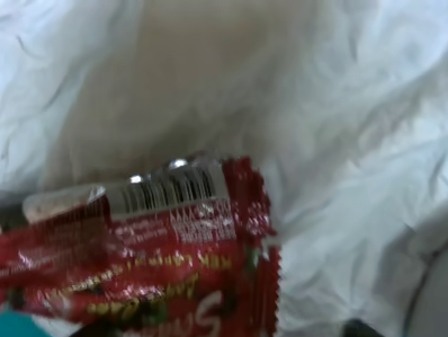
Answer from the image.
Best lateral move for the gripper to clear the red snack wrapper near 97,265: right.
If the robot picked up the red snack wrapper near 97,265, it would carry it to the crumpled white napkin near 243,102 by moving it to the right in the frame.
Sliding the crumpled white napkin near 243,102 over to the red snack wrapper near 97,265 would move it in the image in this vertical direction: down.
